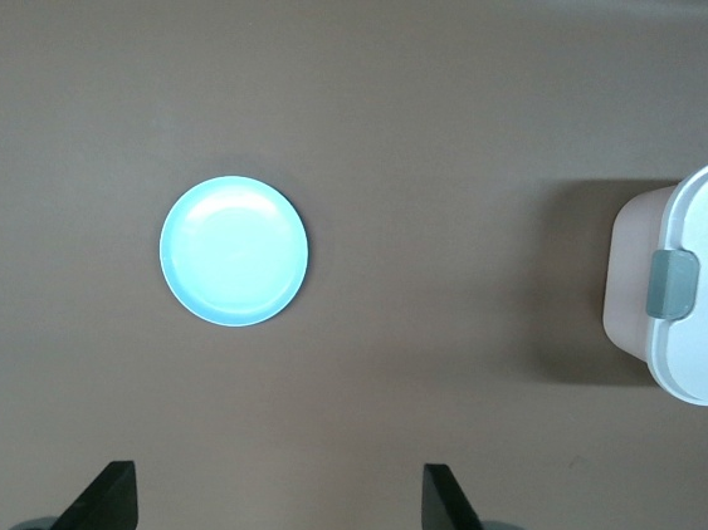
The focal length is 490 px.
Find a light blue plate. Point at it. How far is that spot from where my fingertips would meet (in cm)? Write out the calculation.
Where the fingertips would meet: at (278, 490), depth ≈ 16.4 cm
Light blue plate: at (234, 245), depth ≈ 61.2 cm
Forward = object depth - fingertip depth = 61.2 - 16.4 = 44.8 cm
Right of the fingertips ≈ -8.4 cm
Down from the fingertips ≈ -13.9 cm
Total distance = sqrt(forward^2 + right^2 + down^2) = sqrt(44.8^2 + (-8.4)^2 + (-13.9)^2) = 47.7 cm
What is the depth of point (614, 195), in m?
0.586
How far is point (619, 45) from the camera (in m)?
0.560
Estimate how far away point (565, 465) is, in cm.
64.5
